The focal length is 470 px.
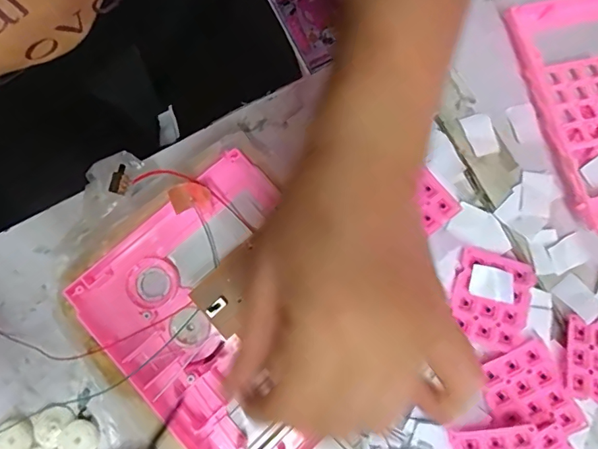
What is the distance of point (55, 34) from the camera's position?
0.252 meters

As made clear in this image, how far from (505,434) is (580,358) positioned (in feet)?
0.225

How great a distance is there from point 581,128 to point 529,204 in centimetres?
6.4

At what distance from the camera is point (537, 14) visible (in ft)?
1.058

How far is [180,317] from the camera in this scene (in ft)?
0.953

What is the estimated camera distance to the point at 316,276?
16.2cm

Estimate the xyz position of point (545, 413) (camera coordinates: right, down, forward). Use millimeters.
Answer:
(156, 119, 303)

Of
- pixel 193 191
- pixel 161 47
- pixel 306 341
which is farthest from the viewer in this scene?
pixel 161 47

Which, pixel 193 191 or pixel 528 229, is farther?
pixel 528 229

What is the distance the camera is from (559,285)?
0.315 metres

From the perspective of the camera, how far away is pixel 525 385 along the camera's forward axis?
0.307 m

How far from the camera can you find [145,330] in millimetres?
287

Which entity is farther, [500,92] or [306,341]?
[500,92]

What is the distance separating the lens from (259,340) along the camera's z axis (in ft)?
0.636

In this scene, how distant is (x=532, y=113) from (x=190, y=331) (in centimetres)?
27.2

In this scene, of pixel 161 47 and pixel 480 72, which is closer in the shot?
pixel 480 72

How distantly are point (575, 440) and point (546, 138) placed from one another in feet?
0.646

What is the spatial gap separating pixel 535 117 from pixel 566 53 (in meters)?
0.054

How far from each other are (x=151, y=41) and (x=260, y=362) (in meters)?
0.288

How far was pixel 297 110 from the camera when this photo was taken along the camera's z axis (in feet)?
1.098

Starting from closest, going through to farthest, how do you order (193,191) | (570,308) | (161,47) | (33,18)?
(33,18) → (193,191) → (570,308) → (161,47)

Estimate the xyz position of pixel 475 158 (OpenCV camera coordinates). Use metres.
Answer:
(0.122, -0.046, 0.323)

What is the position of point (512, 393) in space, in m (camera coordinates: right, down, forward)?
(0.137, 0.108, 0.307)
